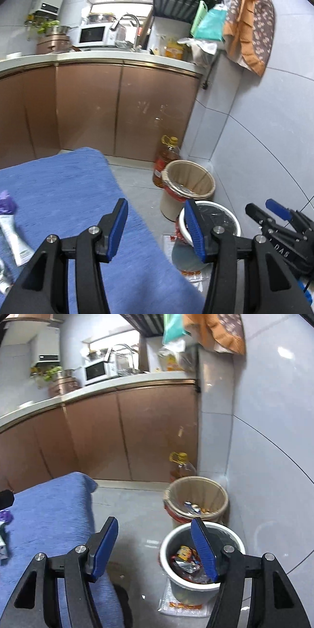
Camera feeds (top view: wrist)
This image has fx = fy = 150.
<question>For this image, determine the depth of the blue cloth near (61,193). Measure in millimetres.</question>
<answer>281 millimetres.</answer>
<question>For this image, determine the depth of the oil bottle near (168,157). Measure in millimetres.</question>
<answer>916 millimetres.</answer>
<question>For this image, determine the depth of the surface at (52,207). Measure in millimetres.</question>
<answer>245 millimetres.</answer>
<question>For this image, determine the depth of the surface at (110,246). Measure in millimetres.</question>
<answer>65 millimetres.</answer>
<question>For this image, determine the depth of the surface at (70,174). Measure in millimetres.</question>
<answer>334 millimetres.</answer>
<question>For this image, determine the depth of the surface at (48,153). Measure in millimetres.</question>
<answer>796 millimetres.</answer>
